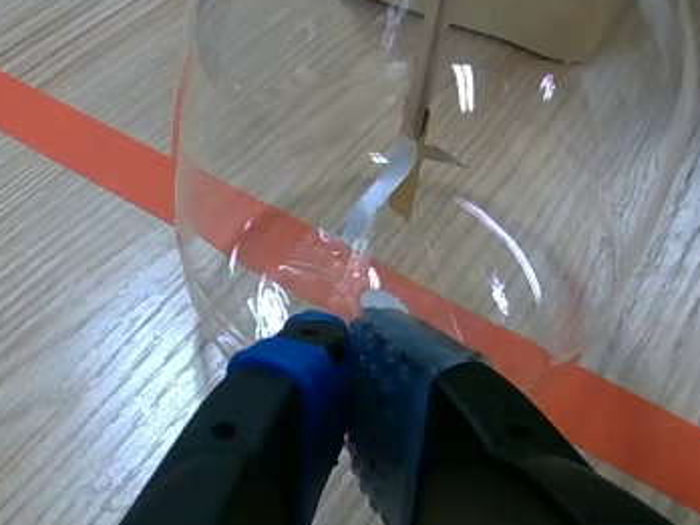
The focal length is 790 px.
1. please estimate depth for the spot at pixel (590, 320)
193 mm
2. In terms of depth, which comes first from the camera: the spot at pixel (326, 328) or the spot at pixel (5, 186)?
the spot at pixel (326, 328)
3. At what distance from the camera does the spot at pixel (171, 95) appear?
239 mm
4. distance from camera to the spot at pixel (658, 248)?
212 mm
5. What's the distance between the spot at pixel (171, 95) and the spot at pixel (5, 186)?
59 mm
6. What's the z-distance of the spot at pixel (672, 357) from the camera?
187 mm
